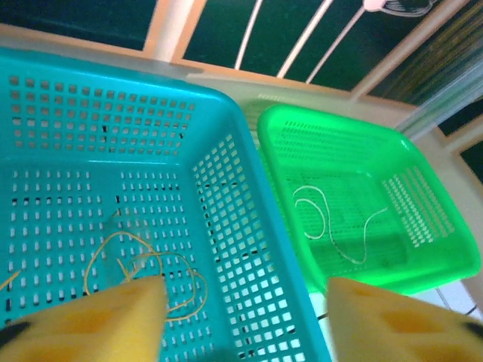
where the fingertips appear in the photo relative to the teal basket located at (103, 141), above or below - Below.
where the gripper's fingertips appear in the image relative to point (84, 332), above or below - Above.
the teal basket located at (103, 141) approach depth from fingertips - 23.6 cm.
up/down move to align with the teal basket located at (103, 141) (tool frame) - 3.0 cm down.
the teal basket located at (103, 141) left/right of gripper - Left.
